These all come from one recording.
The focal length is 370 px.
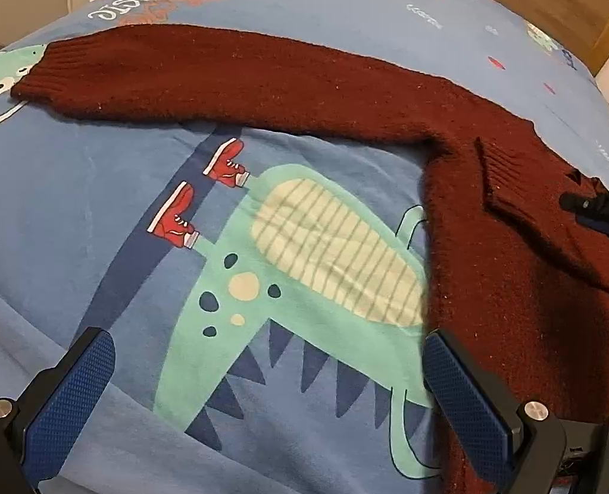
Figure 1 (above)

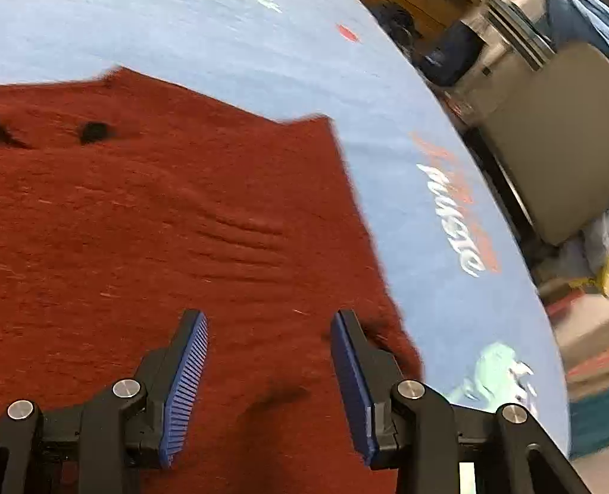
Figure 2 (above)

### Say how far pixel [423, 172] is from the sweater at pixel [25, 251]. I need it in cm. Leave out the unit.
44.0

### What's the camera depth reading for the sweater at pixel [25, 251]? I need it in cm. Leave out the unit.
14.9

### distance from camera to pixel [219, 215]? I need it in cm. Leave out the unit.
21.8

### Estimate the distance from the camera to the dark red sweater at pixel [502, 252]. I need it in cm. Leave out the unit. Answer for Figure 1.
27.8

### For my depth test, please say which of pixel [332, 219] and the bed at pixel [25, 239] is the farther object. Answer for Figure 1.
pixel [332, 219]

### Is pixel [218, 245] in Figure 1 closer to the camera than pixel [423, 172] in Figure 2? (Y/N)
Y

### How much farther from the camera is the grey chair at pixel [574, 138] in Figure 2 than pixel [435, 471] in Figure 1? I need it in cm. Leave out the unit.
50.3

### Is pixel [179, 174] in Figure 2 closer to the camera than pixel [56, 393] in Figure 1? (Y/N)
N

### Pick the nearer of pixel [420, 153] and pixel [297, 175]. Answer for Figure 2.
pixel [297, 175]

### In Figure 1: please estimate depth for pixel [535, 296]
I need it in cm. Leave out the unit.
27.0

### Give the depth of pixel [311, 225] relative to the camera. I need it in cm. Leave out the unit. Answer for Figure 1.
25.5

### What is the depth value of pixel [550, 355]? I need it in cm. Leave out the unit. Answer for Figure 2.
47.8

